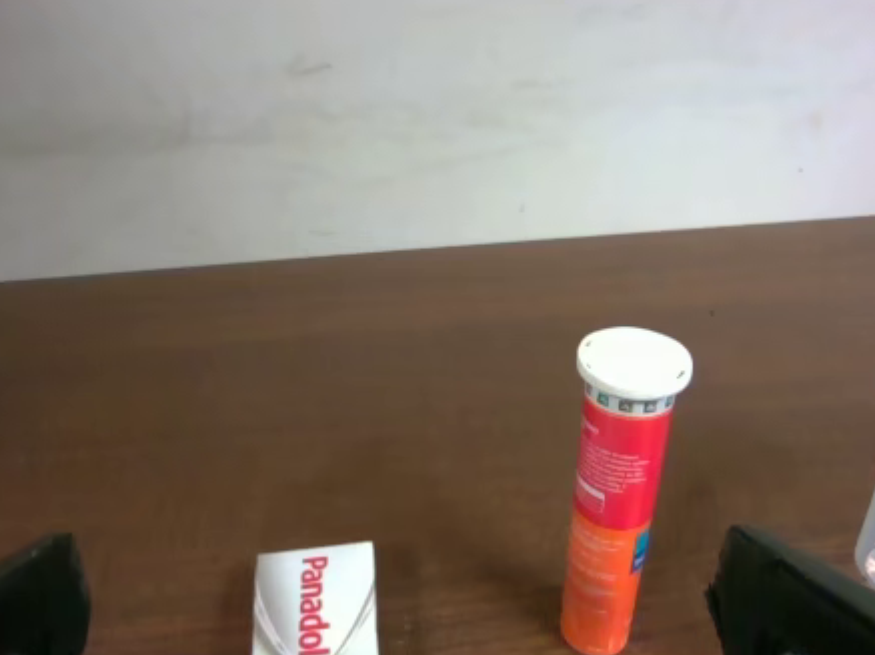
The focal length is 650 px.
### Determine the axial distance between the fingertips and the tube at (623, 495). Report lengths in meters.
0.098 m forward.

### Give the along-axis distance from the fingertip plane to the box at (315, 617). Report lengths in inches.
4.1 in.

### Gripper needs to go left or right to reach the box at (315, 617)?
Easy: left.

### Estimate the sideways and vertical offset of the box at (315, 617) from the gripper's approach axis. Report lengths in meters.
Move the gripper 0.034 m left and 0.134 m down.

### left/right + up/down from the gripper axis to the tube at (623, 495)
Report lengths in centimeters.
You'd move 7.2 cm right and 6.9 cm down.

